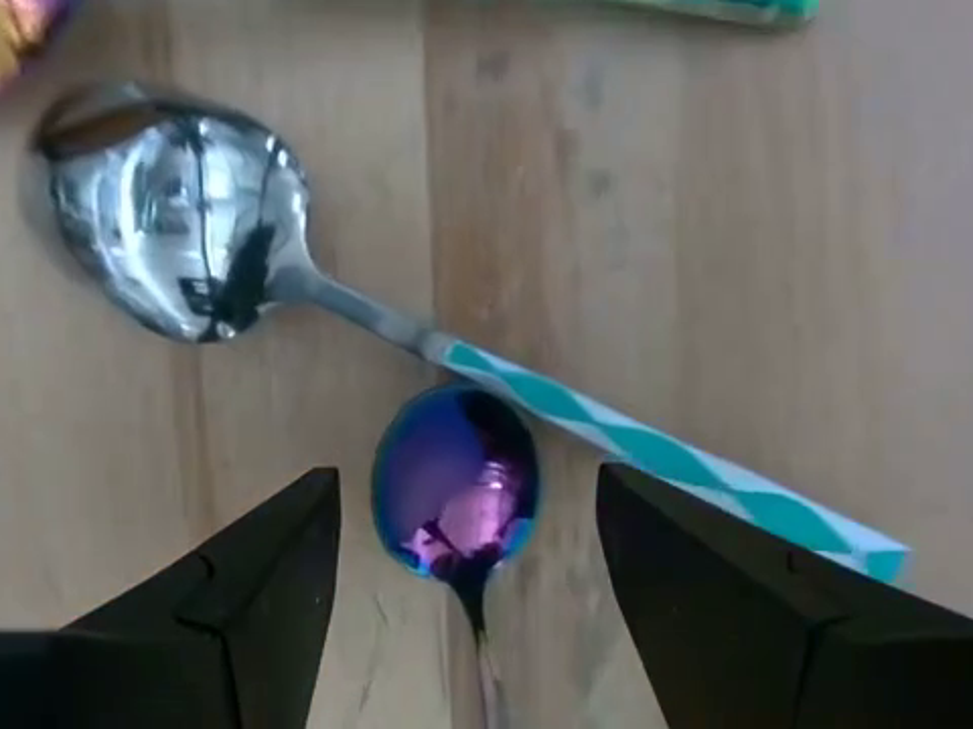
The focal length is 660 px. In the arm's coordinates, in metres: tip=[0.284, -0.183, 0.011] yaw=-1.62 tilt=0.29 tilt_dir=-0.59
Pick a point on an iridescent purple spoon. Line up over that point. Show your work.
Iridescent purple spoon: pixel (451, 482)
Where the gripper would land: (457, 478)
Offset right in the image ~ -0.002 m
Offset up in the image ~ -0.001 m
Image right, in the arm's axes = (cos(yaw), sin(yaw)) = (cos(-1.62), sin(-1.62)) = (-0.049, -0.999)
Image up, in the arm's axes = (-sin(yaw), cos(yaw)) = (0.999, -0.049)
Move = offset right * image right + offset up * image up = -0.002 * (-0.049, -0.999) + (-0.001) * (0.999, -0.049) = (-0.001, 0.002) m
New position = tip + move = (0.284, -0.183) + (-0.001, 0.002) = (0.283, -0.181) m
Length of the move = sqrt((-0.001)**2 + 0.002**2) = 0.002 m
Already lined up (within 0.02 m)? 0.002 < 0.02, so yes
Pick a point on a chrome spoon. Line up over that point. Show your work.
Chrome spoon: pixel (187, 219)
Where the gripper would land: (457, 478)
Offset right in the image ~ -0.045 m
Offset up in the image ~ 0.045 m
Image right, in the arm's axes = (cos(yaw), sin(yaw)) = (cos(-1.62), sin(-1.62)) = (-0.049, -0.999)
Image up, in the arm's axes = (-sin(yaw), cos(yaw)) = (0.999, -0.049)
Move = offset right * image right + offset up * image up = -0.045 * (-0.049, -0.999) + 0.045 * (0.999, -0.049) = (0.047, 0.043) m
New position = tip + move = (0.284, -0.183) + (0.047, 0.043) = (0.331, -0.140) m
Length of the move = sqrt(0.047**2 + 0.043**2) = 0.064 m
Already lined up (within 0.02 m)? 0.064 >= 0.02, so no
